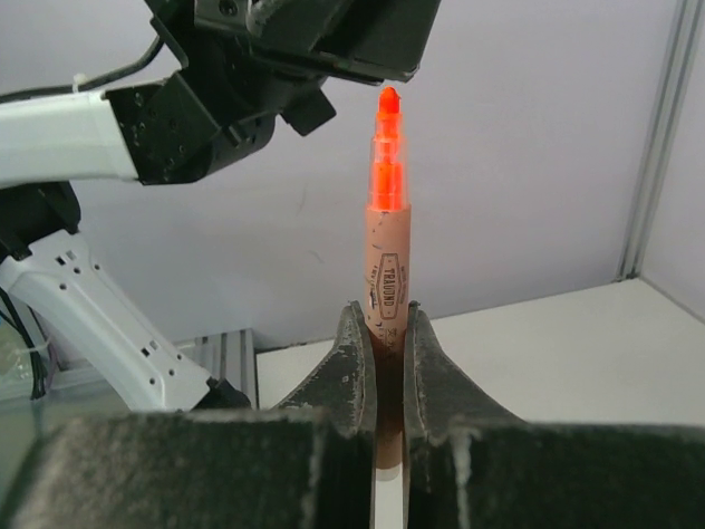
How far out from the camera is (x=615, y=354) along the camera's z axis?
0.69 m

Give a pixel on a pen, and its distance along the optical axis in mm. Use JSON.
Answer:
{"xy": [387, 258], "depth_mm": 111}

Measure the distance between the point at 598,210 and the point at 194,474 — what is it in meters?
0.93

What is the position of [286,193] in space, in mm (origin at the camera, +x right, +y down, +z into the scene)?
(-95, -104, 718)

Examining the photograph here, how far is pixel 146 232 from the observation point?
707 millimetres

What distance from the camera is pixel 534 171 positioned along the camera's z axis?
2.544 feet

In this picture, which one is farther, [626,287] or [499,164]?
[626,287]

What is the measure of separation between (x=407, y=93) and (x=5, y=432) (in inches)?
27.57

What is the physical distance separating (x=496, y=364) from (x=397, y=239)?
2.082 feet

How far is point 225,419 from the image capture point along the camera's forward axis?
0.117 ft

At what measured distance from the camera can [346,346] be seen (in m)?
0.11

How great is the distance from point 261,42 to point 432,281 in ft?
2.34

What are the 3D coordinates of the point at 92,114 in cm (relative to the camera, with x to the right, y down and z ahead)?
(-15.4, -8.9, 29.9)

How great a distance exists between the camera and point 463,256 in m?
0.83

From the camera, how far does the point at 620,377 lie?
64.4cm

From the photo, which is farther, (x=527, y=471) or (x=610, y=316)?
(x=610, y=316)

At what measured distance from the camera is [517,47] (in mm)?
674

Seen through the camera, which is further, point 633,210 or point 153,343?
point 633,210
